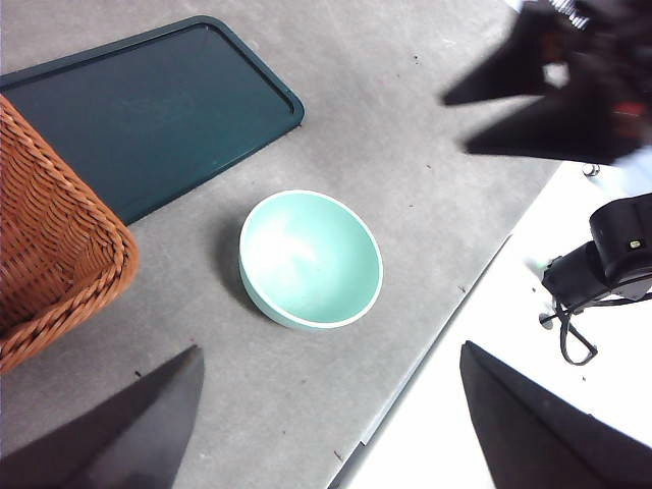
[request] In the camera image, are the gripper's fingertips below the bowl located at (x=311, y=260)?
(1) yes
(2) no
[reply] 1
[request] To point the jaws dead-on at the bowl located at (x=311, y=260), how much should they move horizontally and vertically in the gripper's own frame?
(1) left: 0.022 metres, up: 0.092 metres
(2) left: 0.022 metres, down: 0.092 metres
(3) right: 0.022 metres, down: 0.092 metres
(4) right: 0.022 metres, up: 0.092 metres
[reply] 2
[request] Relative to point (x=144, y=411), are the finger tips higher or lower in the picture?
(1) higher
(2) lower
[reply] 1
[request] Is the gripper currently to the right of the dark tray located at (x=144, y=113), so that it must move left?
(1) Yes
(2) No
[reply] 1
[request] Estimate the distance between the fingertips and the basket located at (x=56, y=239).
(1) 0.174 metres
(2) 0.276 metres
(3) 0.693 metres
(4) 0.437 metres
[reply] 2
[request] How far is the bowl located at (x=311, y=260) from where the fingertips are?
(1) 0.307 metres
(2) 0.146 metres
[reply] 1
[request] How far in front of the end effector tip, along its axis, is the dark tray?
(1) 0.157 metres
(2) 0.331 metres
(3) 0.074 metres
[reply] 2
